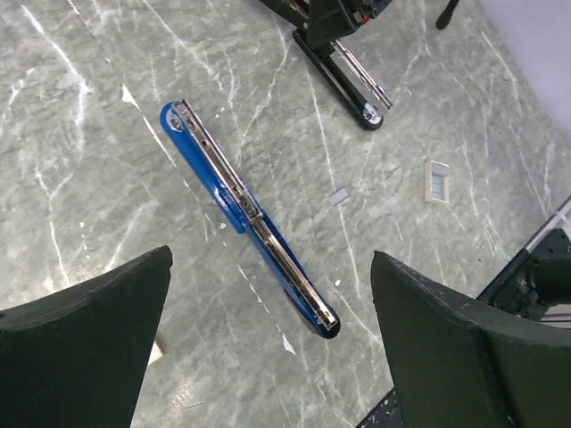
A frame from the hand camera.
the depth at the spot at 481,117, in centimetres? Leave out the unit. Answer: 53.5
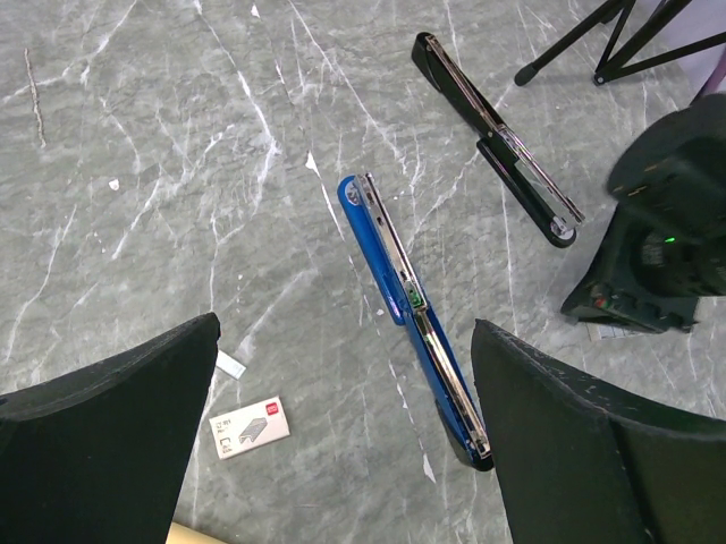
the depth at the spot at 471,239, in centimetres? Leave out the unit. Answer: 45.9
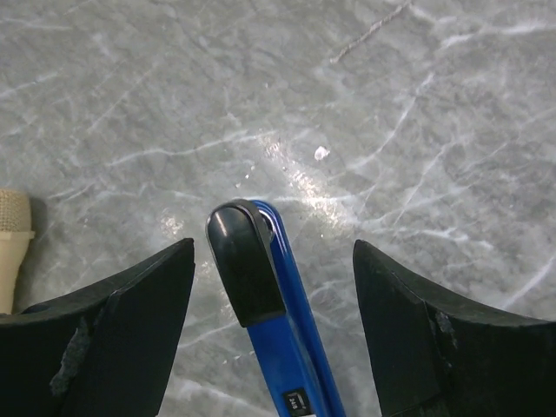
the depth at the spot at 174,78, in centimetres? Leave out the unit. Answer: 25.8
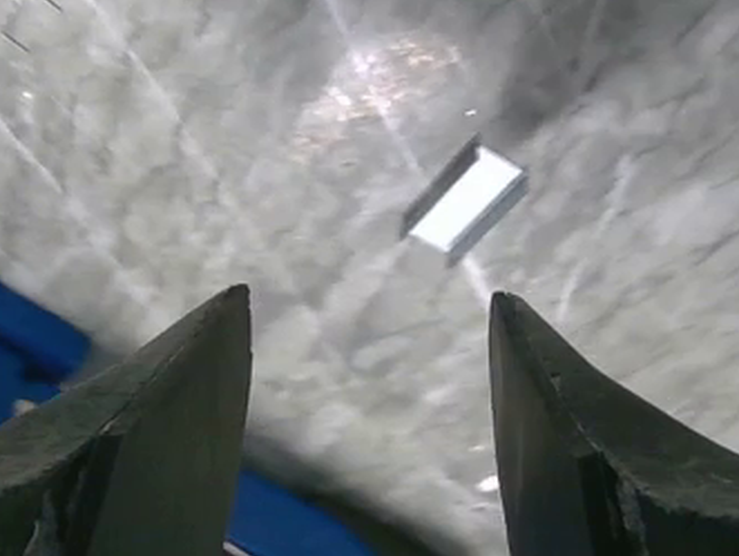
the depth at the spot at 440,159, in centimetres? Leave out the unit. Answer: 17.3
